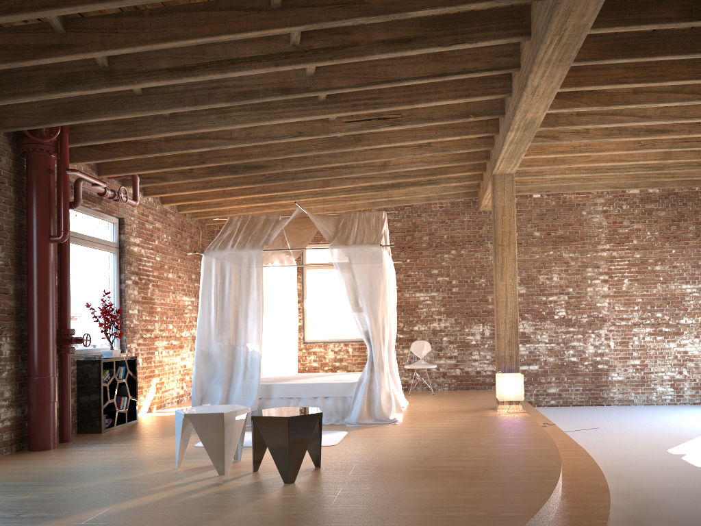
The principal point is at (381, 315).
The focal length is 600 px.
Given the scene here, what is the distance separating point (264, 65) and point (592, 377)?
778 centimetres

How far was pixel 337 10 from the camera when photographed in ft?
14.0

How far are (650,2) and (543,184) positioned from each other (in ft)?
17.3

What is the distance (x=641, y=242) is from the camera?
10355mm

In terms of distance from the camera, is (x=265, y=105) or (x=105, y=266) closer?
(x=265, y=105)

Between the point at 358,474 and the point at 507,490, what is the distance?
1174 millimetres

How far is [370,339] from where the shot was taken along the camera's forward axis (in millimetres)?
7243

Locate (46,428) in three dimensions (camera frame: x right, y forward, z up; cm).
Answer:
(-329, 595, -111)

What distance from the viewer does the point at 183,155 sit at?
7390 millimetres

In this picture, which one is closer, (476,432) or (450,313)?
(476,432)

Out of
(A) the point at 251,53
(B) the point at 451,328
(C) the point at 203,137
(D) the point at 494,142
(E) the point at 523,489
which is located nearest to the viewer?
(E) the point at 523,489

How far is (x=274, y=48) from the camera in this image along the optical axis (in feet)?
16.1

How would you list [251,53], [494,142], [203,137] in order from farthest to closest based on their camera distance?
[494,142], [203,137], [251,53]

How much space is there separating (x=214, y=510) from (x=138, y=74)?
358 centimetres

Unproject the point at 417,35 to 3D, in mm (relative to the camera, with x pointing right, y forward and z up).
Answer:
(287, 4801, 2220)

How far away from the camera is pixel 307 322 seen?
35.8ft

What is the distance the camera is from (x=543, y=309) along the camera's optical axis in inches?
412

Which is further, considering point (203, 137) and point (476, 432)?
point (203, 137)

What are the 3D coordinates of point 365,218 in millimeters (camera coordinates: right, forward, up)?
(-199, 7950, 1278)

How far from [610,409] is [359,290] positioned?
16.9ft

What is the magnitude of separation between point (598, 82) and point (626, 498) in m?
3.84

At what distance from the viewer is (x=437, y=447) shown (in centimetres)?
559

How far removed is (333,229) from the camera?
7.69m
